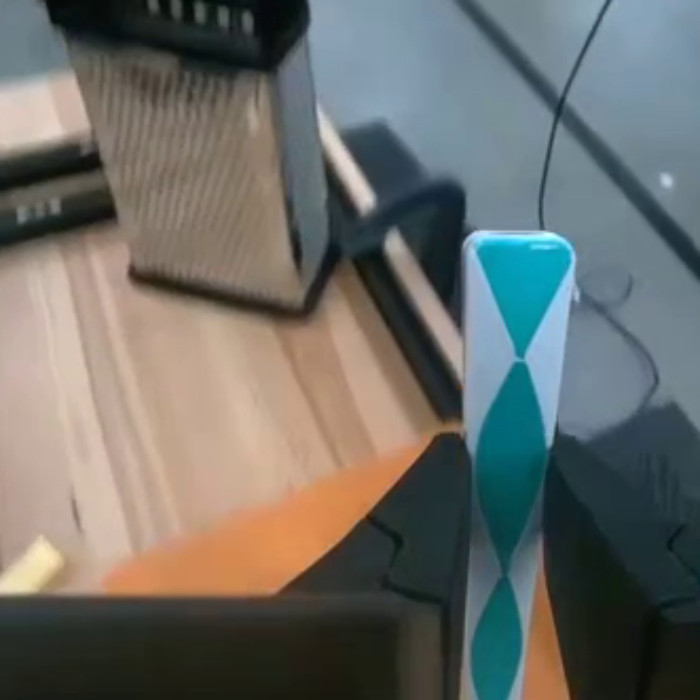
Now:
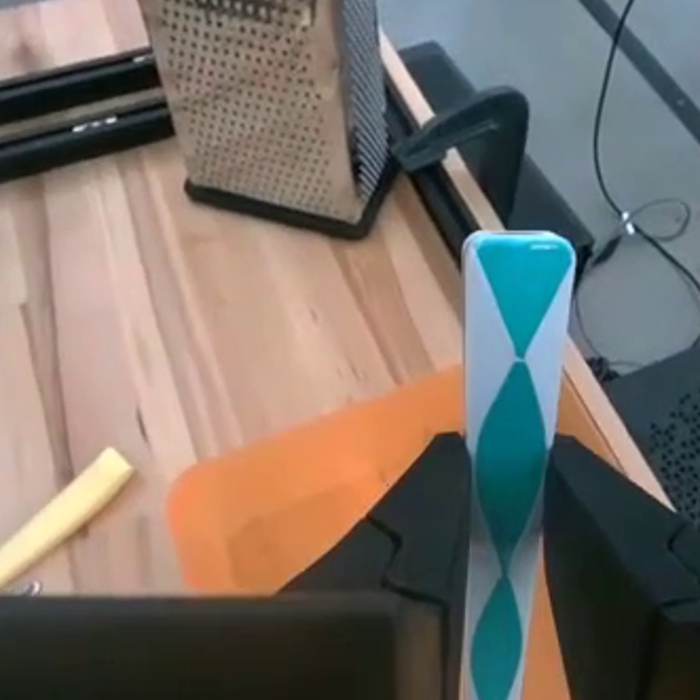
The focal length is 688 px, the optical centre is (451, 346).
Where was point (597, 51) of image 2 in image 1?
[539, 126]
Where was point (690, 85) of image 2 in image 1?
[629, 157]
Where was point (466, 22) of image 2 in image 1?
[415, 98]
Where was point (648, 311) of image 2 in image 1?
[595, 375]
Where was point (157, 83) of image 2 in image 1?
[101, 168]
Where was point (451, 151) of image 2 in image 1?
[392, 232]
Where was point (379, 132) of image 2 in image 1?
[320, 217]
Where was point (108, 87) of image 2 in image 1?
[52, 172]
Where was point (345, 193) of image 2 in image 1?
[287, 273]
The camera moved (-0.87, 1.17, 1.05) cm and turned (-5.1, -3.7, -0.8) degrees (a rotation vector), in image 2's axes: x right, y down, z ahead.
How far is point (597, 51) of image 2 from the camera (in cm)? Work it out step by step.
Match in image 1: (539, 126)
Lens distortion: small
Without the rotation = (539, 126) rotated by (5.1, 3.7, 0.8) degrees = (592, 55)
Parallax in x = 592 - 597 = -5 px, too small to triangulate
Depth by eye ~ 187.8 cm
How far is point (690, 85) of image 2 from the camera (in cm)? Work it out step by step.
Match in image 1: (629, 157)
Lens distortion: small
Without the rotation = (629, 157) rotated by (5.1, 3.7, 0.8) degrees = (687, 88)
Parallax in x = 687 - 690 = -3 px, too small to triangulate
Depth by eye ~ 182.3 cm
